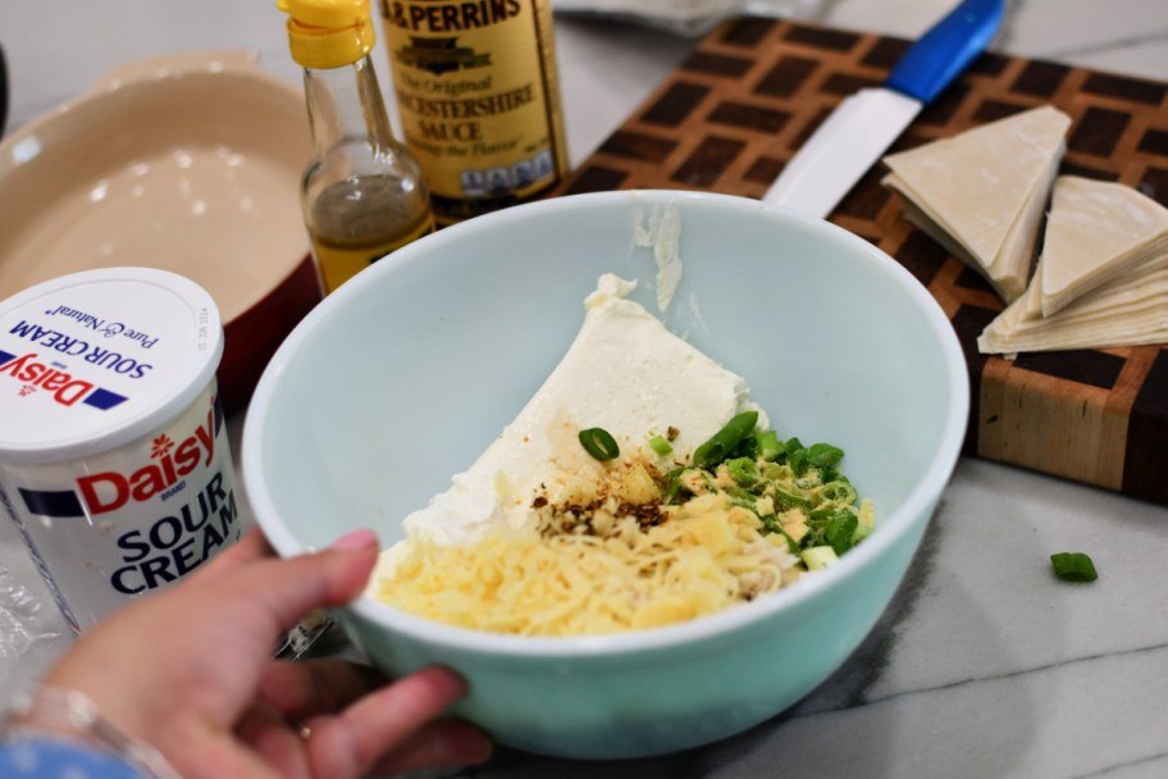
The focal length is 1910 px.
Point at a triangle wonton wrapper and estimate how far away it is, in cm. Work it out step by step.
Position in the image: (986, 191)
Edge pixels: (945, 247), (1045, 106)
Apparent size = √((1045 − 945)² + (247 − 106)²) = 173 px
Real size ≈ 7.2 cm
Distance = focal length × real size ÷ apparent size = 1910 × 7.2 ÷ 173 = 79.5 cm
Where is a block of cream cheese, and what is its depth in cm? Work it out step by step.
Position in the image: (582, 397)
Edge pixels: (410, 533), (692, 346)
Apparent size = √((692 − 410)² + (533 − 346)²) = 338 px
Real size ≈ 12.8 cm
Distance = focal length × real size ÷ apparent size = 1910 × 12.8 ÷ 338 = 72.3 cm
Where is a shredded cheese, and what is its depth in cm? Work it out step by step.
Position in the image: (596, 574)
Edge pixels: (381, 593), (792, 555)
Apparent size = √((792 − 381)² + (593 − 555)²) = 413 px
Real size ≈ 13.3 cm
Distance = focal length × real size ÷ apparent size = 1910 × 13.3 ÷ 413 = 61.5 cm
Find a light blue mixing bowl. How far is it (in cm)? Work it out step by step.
Position in the image: (505, 340)
Edge pixels: (243, 447), (961, 437)
Apparent size = √((961 − 243)² + (447 − 437)²) = 718 px
Real size ≈ 25.9 cm
Distance = focal length × real size ÷ apparent size = 1910 × 25.9 ÷ 718 = 68.9 cm
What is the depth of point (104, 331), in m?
0.672
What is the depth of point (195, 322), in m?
0.673
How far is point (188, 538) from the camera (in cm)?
67.5
